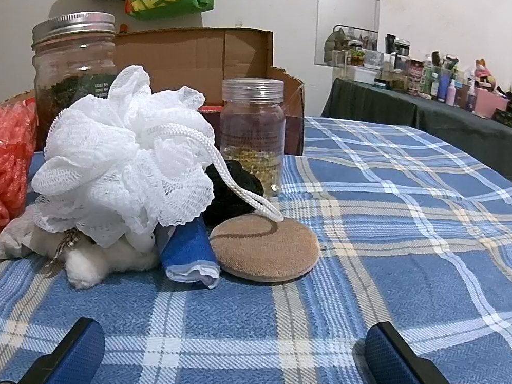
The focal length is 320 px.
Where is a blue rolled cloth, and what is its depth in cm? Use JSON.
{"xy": [187, 253], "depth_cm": 13.3}
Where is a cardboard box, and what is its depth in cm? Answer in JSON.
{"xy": [194, 55], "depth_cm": 46.0}
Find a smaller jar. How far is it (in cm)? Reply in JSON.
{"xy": [253, 128], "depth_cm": 19.2}
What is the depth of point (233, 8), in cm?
107.7
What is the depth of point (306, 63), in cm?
120.6
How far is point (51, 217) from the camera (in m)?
0.125
